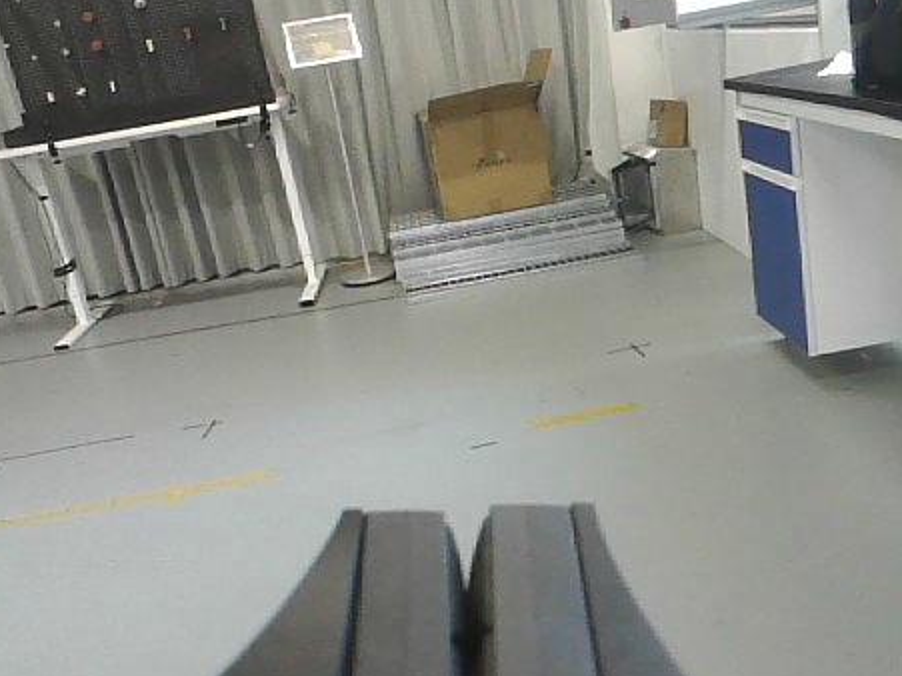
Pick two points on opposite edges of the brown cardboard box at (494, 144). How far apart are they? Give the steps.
Physical size ~ 51.9 cm
Endpoints: (484, 88), (507, 208)
Size in pixels = sqrt((507 - 484)**2 + (208 - 88)**2) = 122 px
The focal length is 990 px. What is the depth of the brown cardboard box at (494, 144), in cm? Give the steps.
Depth = focal length * physical size / size in pixels = 990 * 51.9 / 122 = 421.2 cm
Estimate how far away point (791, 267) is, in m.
2.48
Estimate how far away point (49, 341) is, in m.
4.26
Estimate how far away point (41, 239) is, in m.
4.71
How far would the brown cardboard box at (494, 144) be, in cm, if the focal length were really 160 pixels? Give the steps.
Depth = focal length * physical size / size in pixels = 160 * 51.9 / 122 = 68.1 cm
